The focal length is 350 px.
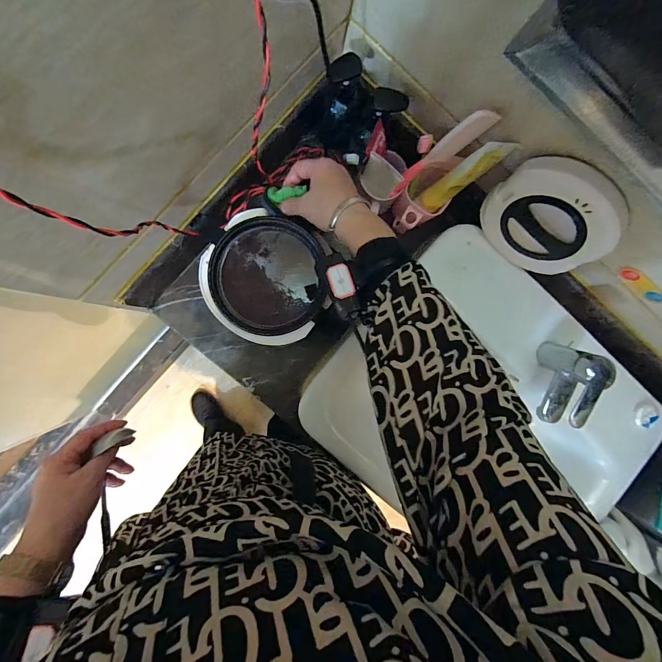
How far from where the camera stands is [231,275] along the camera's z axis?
1.513 ft

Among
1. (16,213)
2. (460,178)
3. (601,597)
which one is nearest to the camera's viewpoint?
(601,597)

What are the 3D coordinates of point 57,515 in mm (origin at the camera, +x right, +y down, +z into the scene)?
(-271, 182, 348)

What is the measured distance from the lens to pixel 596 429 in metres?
0.622

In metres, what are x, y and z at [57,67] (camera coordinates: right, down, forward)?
(-0.178, -0.171, 0.228)

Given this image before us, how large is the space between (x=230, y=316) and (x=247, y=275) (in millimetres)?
58

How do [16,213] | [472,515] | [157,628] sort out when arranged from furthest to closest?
[16,213]
[472,515]
[157,628]

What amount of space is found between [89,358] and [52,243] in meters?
1.277

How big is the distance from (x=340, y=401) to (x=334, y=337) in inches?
4.55

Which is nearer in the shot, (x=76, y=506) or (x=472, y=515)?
(x=472, y=515)

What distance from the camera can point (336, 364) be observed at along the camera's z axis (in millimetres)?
578

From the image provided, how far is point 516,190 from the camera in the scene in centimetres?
47.7

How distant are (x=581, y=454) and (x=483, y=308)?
33.4cm

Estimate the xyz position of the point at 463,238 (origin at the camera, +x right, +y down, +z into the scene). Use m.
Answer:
(0.214, -0.149, 0.567)

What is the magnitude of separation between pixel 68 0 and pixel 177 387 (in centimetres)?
123.3

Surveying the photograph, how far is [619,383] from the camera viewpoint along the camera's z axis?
60.6 centimetres

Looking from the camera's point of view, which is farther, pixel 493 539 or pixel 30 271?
pixel 30 271

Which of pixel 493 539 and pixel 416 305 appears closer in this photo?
pixel 493 539

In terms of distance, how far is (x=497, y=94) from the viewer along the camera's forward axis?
434mm

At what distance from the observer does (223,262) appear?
0.457m

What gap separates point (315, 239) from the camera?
0.462m

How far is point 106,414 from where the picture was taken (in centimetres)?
111.9

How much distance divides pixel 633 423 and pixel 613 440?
0.043m
